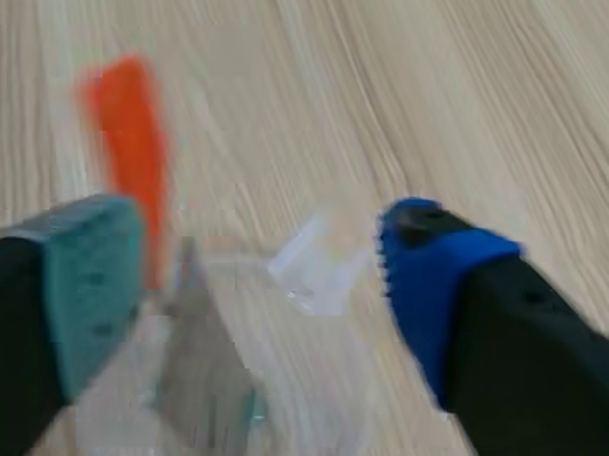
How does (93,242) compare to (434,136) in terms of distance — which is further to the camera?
(434,136)

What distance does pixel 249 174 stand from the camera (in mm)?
340

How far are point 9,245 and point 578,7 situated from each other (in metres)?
0.448

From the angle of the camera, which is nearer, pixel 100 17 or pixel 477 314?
pixel 477 314

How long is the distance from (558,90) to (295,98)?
174mm

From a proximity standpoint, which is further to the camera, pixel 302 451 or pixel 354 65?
pixel 354 65

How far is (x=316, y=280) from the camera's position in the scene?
32.1 cm

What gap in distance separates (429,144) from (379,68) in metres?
0.058

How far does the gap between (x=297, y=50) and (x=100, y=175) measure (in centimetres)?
13.9

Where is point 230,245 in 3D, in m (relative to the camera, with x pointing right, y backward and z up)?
(-0.036, -0.321, -0.008)

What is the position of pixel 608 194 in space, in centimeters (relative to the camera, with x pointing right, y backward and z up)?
(18.1, -37.9, 2.0)

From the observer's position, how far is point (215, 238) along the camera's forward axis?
32.1cm

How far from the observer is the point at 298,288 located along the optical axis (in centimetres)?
31.7

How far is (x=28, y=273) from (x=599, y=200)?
0.347m

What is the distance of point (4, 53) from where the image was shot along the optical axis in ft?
1.131

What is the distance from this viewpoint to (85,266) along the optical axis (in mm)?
123

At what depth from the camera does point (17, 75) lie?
341mm

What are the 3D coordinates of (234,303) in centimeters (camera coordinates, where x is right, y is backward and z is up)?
(-3.3, -30.8, -3.5)

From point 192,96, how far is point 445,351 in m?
0.267

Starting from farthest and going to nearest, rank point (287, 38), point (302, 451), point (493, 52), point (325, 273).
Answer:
1. point (493, 52)
2. point (287, 38)
3. point (325, 273)
4. point (302, 451)

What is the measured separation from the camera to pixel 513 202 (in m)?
0.364

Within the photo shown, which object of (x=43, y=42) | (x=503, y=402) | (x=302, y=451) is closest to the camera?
(x=503, y=402)

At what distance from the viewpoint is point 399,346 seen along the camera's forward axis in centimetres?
31.3
